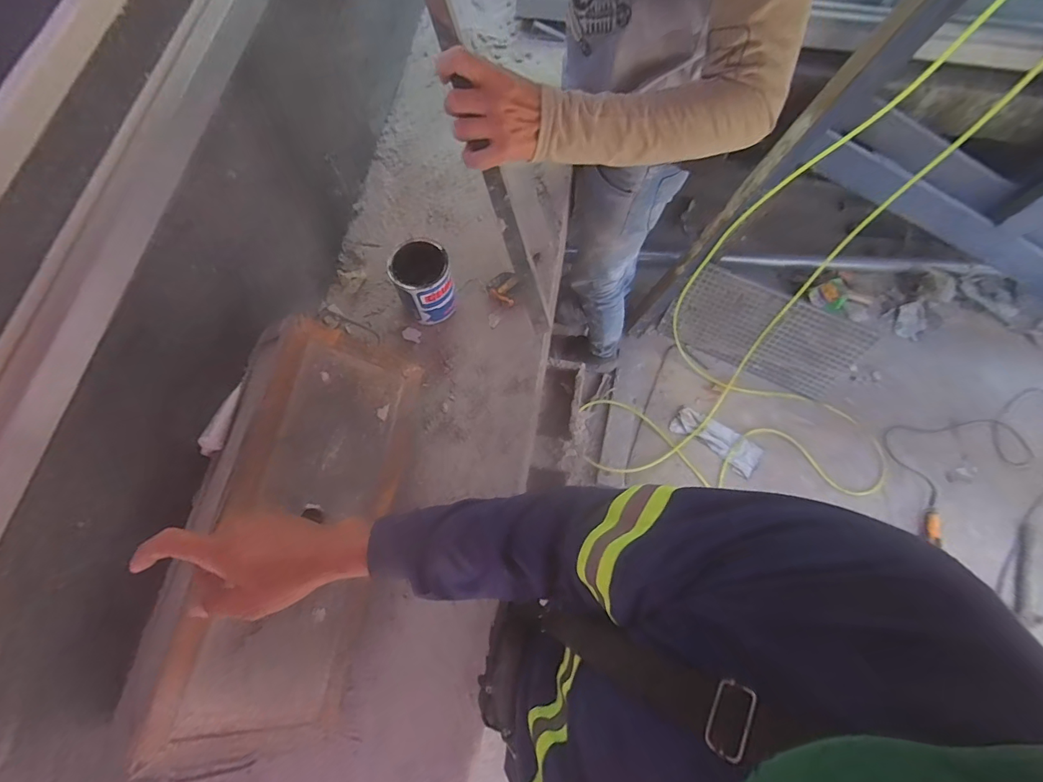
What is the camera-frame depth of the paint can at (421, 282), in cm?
80.4
